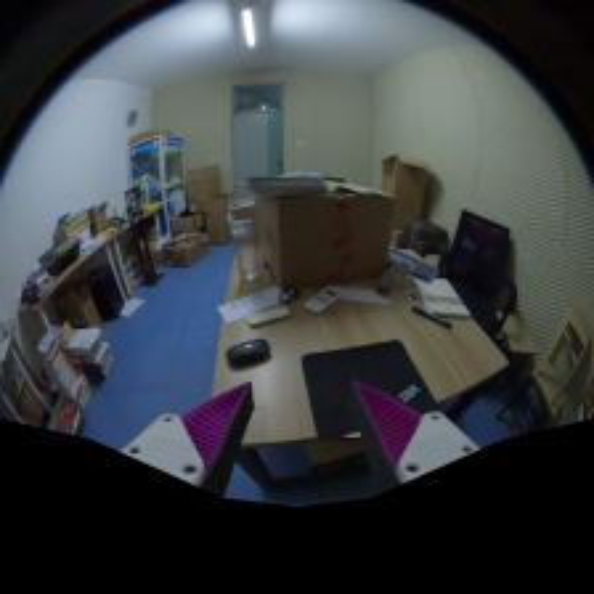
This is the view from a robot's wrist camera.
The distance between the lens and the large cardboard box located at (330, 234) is 2.3 ft.
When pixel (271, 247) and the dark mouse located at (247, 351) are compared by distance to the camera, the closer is the dark mouse located at (247, 351).
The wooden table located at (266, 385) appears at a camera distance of 1.5 ft.
